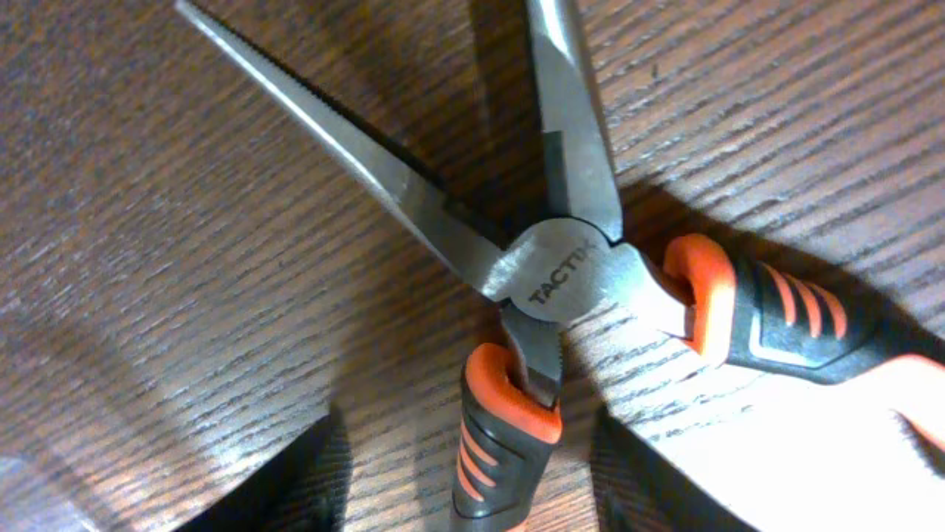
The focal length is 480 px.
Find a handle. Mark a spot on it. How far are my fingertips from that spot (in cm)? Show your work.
Where the fingertips would meet: pixel (467, 440), depth ≈ 9.5 cm
Handle: pixel (510, 429), depth ≈ 7.5 cm
Ahead = object depth − fingertip depth = 7.5 − 9.5 = -2.0 cm
Right of the fingertips ≈ 0.7 cm
Down from the fingertips ≈ -0.9 cm
Total distance = √(ahead² + right² + down²) = √((-2.0)² + 0.7² + (-0.9)²) = 2.3 cm
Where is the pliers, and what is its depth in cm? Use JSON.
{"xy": [759, 319], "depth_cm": 6.8}
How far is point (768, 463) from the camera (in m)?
0.100
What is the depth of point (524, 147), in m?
0.075
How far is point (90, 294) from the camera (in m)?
0.085
